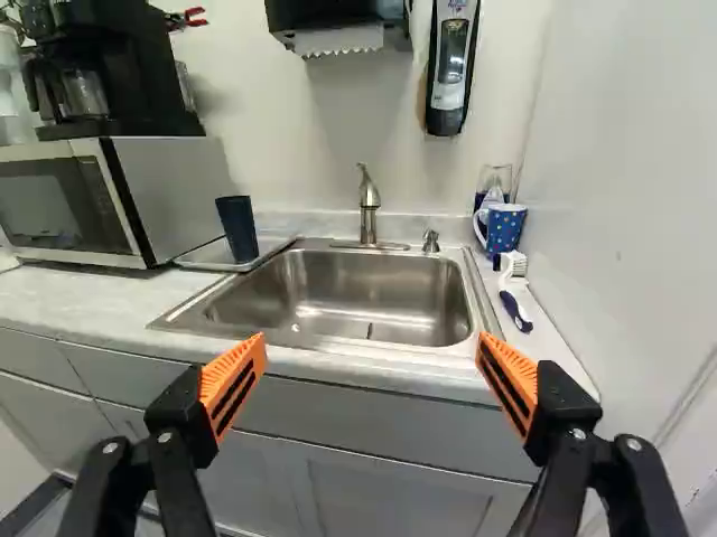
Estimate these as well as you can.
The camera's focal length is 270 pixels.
How far are pixel (448, 501) and pixel (361, 99) from each other? Answer in mm. Answer: approx. 987mm
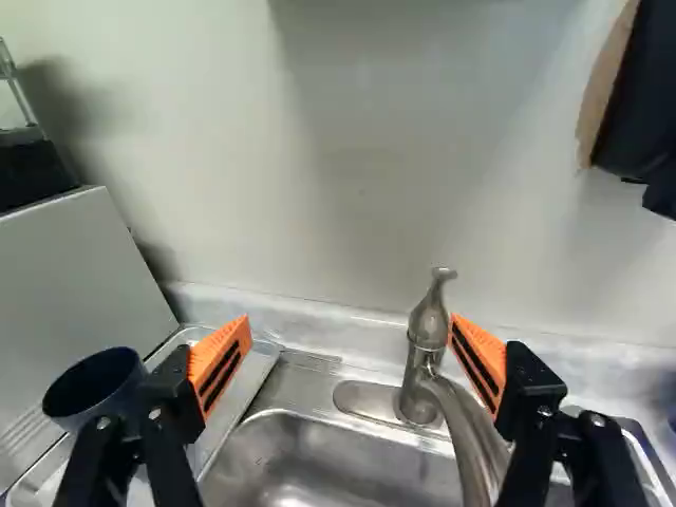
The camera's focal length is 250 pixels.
How far are pixel (338, 36) and pixel (462, 352) from each other? Answer in mm. Answer: approx. 328mm
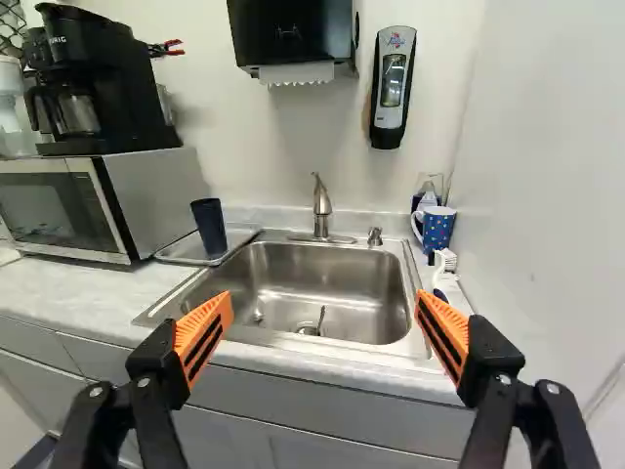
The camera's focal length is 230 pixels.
How far are pixel (51, 240) and pixel (238, 212) from each other? Answer in mm. Answer: approx. 567mm
